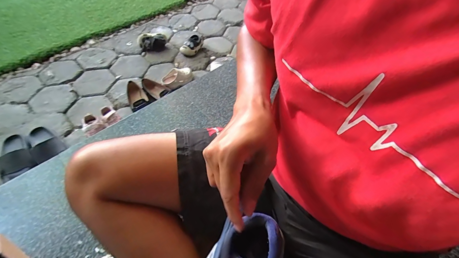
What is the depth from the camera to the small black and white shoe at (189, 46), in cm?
140.4
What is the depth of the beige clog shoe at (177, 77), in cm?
125.3
